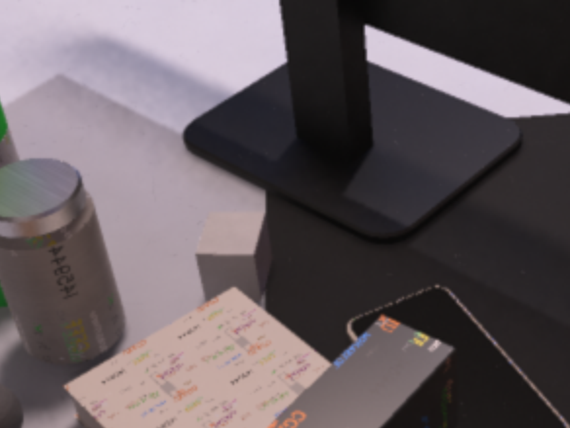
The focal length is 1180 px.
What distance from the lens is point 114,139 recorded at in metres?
0.939

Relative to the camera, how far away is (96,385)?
69.2 centimetres

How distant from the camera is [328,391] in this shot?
0.469 m

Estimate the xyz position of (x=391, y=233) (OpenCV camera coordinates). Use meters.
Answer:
(0.072, 0.013, 0.798)

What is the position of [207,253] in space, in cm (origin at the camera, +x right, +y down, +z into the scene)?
(-4.8, 2.5, 75.5)

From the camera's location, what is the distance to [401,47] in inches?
39.58

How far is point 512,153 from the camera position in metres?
0.864

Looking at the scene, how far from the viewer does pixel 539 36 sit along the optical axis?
710 mm

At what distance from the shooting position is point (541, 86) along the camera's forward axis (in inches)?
28.71

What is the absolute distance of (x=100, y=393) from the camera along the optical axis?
68.6cm

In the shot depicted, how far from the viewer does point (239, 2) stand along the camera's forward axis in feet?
3.584
